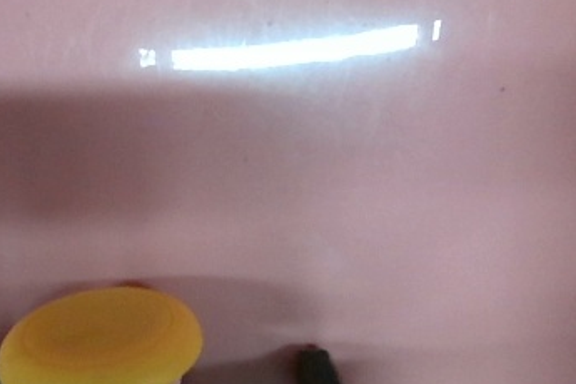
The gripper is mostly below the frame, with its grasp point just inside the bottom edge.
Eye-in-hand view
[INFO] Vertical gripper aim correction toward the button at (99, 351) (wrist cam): up
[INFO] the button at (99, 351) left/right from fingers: 9 millimeters to the left
